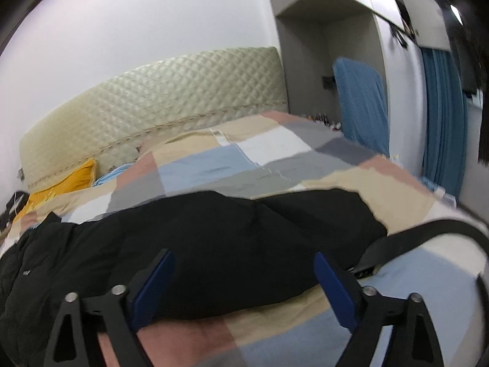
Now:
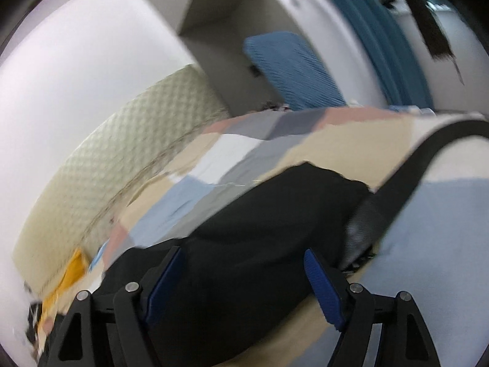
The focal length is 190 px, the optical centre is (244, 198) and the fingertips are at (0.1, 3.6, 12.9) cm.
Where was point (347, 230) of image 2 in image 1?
[365, 251]
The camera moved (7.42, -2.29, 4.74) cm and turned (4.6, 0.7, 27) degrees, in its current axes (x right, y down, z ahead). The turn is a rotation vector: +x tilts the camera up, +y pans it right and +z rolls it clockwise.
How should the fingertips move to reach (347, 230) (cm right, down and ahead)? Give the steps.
In image 1: (365, 251)
Lens distortion: too large to triangulate
Depth by eye ≈ 13.4 cm
Right of the camera ≈ 8.2 cm
Down from the camera ≈ 2.6 cm
From the fingertips = (right, down, depth) − fingertips = (8.2, 2.6, 13.4) − (0.1, 3.6, 12.9) = (8.1, -1.0, 0.5) cm
Between the fingers? no
